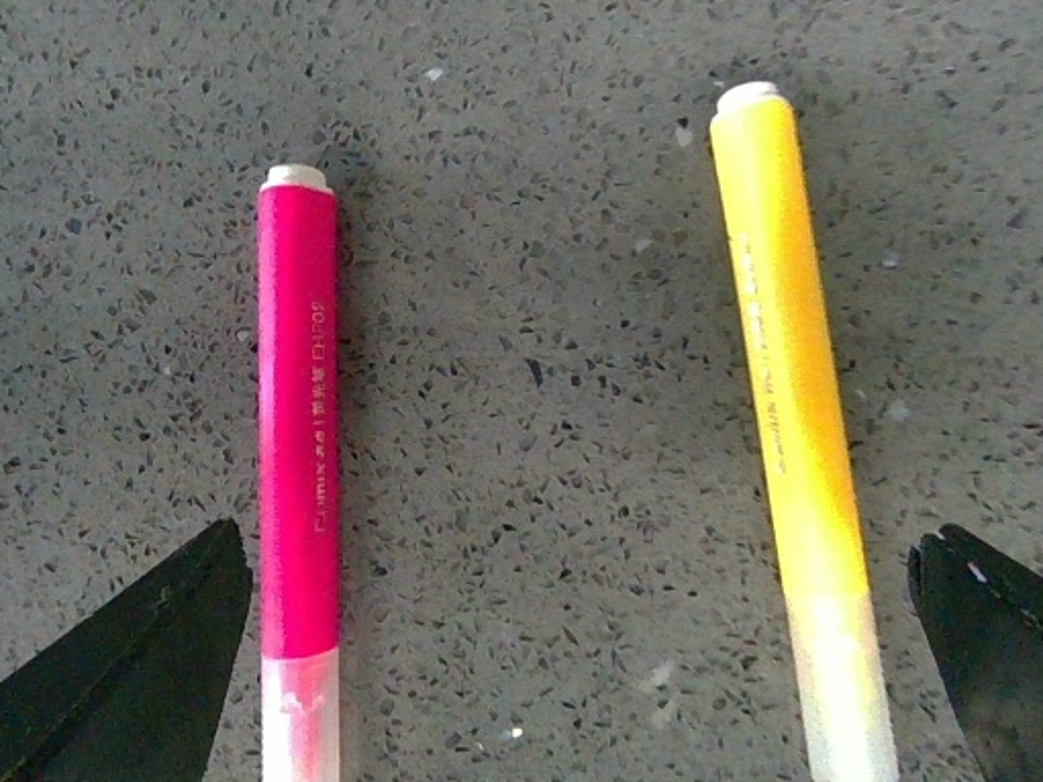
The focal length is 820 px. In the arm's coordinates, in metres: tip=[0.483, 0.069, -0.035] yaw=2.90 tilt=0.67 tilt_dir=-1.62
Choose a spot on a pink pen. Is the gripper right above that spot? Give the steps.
Pink pen: pixel (296, 201)
Spot straight below the gripper: (583, 518)
Error right in the image ≈ -0.055 m
Error up in the image ≈ 0.061 m
Image right, in the arm's axes = (cos(yaw), sin(yaw)) = (cos(2.90), sin(2.90)) = (-0.971, 0.239)
Image up, in the arm's axes = (-sin(yaw), cos(yaw)) = (-0.239, -0.971)
Move = error right × image right + error up × image up = -0.055 × (-0.971, 0.239) + 0.061 × (-0.239, -0.971) = (0.039, -0.072) m
Goal = tip + move = (0.483, 0.069) + (0.039, -0.072) = (0.522, -0.003) m
Distance to move = √(0.039² + (-0.072)²) = 0.082 m
Lined up (within 0.02 m)? 0.082 ≥ 0.02, so no
